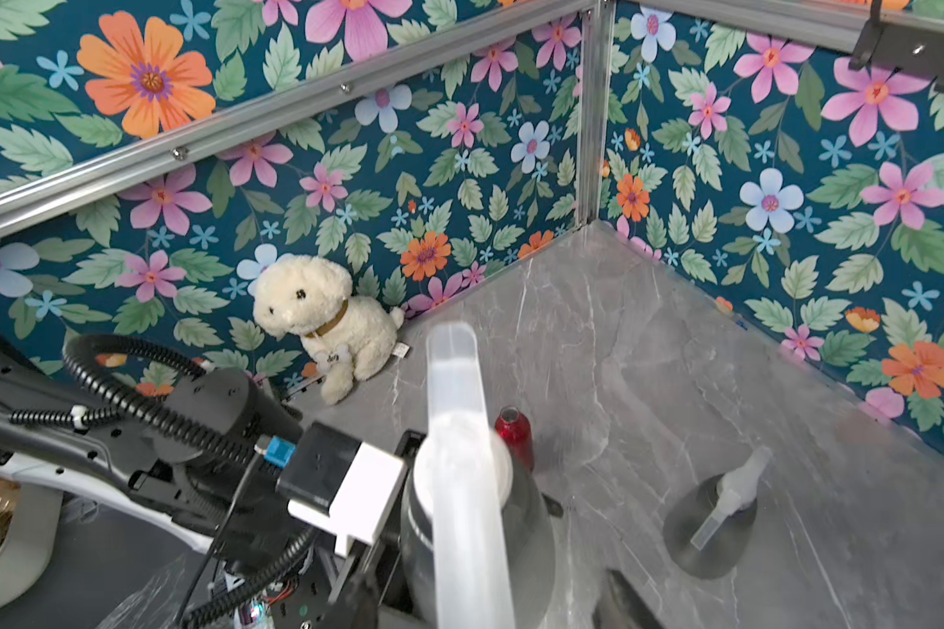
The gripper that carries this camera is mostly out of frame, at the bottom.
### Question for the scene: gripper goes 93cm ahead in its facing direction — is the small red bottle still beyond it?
No

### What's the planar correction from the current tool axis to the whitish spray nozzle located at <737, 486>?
23.5cm right and 18.8cm down

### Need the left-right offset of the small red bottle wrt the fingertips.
4.3cm right

